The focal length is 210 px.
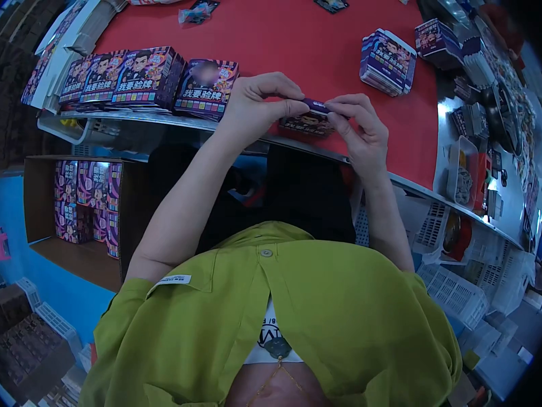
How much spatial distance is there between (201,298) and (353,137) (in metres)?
0.247

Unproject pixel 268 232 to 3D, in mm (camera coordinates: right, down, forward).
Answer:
(-3, 45, 319)

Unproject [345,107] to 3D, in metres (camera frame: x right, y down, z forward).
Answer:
(0.092, -0.115, 0.223)

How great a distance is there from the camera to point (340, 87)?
33.4 cm

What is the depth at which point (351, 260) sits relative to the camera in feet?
0.701

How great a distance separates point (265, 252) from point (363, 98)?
0.225 meters

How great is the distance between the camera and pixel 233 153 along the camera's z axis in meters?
0.240

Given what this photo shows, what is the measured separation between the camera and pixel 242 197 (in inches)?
34.70

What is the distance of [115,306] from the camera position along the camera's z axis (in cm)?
17.4

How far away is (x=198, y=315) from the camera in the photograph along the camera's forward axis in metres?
0.162

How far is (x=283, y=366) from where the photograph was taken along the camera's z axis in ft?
0.446

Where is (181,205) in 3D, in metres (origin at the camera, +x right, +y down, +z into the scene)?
(-0.114, 0.002, 0.249)

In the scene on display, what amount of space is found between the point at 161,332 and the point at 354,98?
335mm

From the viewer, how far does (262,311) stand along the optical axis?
179 millimetres

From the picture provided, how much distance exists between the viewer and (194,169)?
0.807 ft
